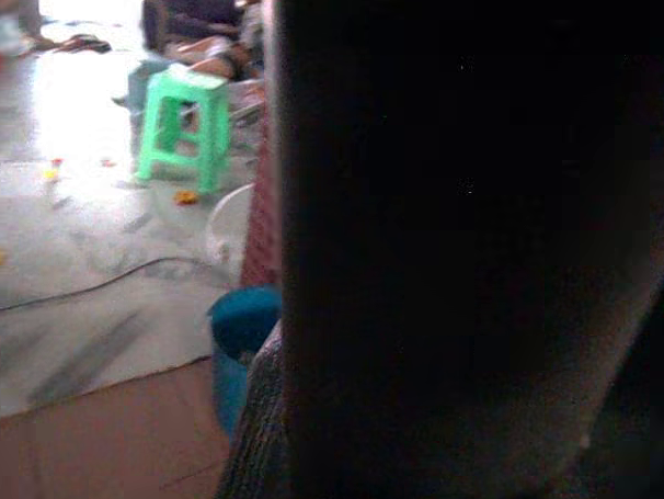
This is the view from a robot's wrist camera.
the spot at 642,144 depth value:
47 millimetres.
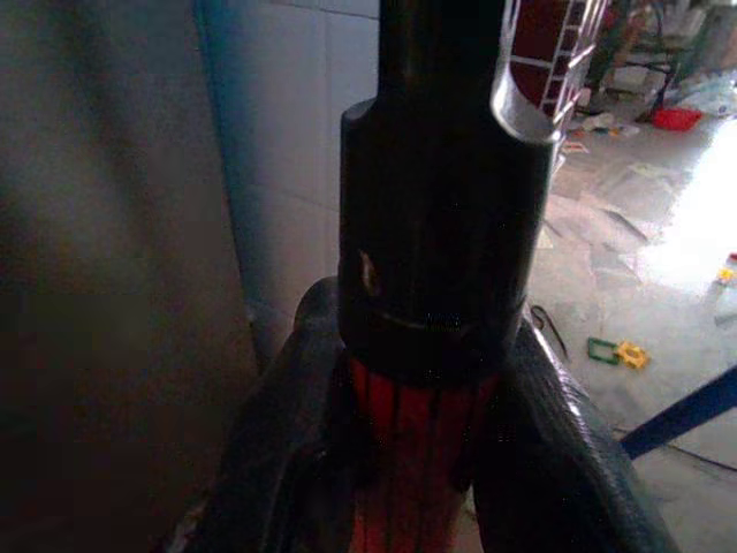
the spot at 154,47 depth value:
436 millimetres.
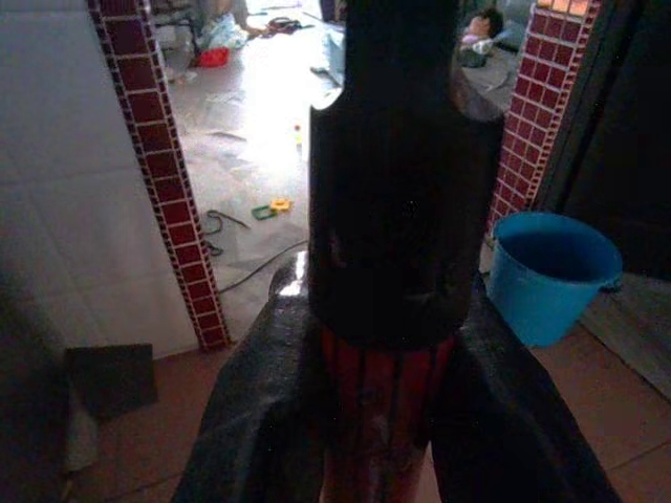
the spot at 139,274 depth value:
877 millimetres.
